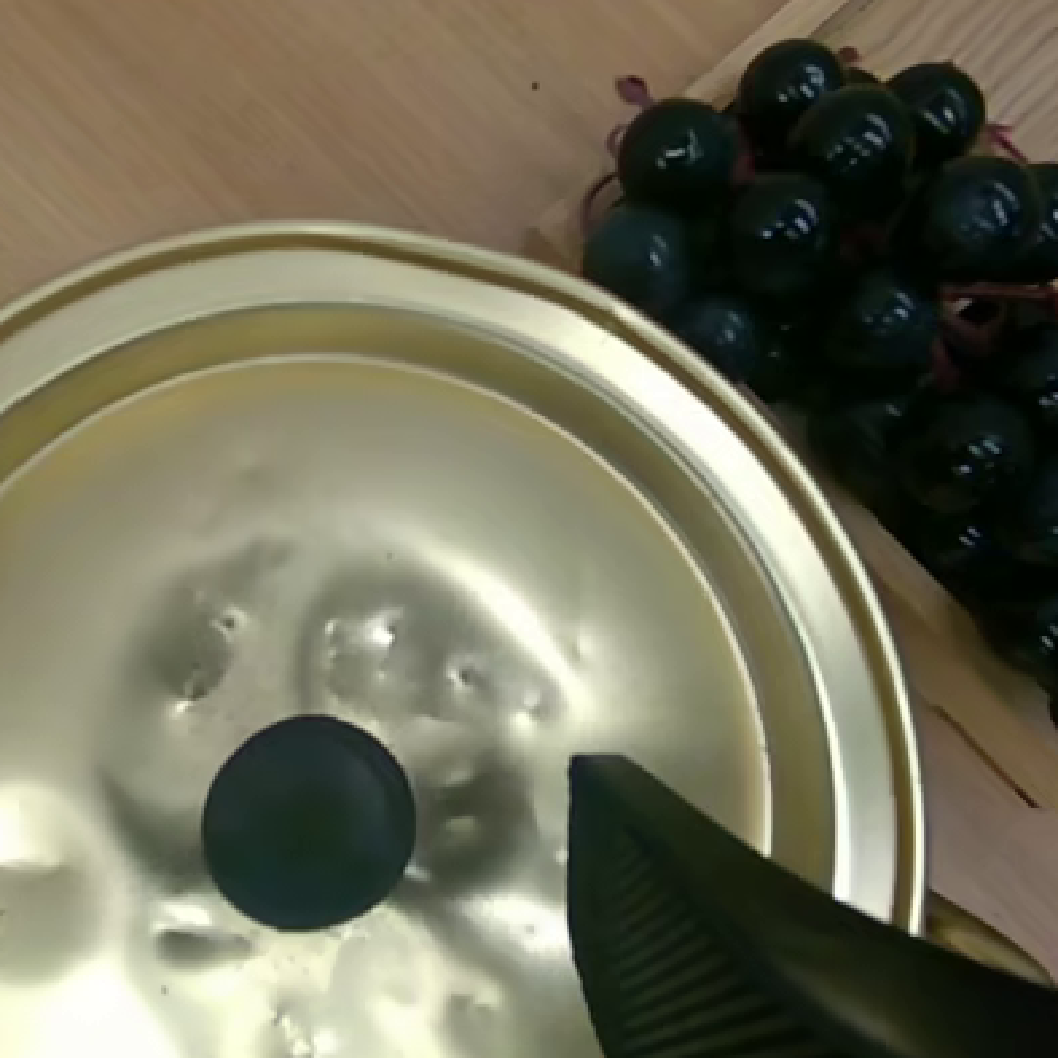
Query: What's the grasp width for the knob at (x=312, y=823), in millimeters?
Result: 28 millimeters.
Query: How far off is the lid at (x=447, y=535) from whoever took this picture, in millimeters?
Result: 151 millimeters.
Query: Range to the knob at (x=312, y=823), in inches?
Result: 5 inches.
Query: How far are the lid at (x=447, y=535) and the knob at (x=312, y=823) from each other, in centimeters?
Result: 4 centimeters.
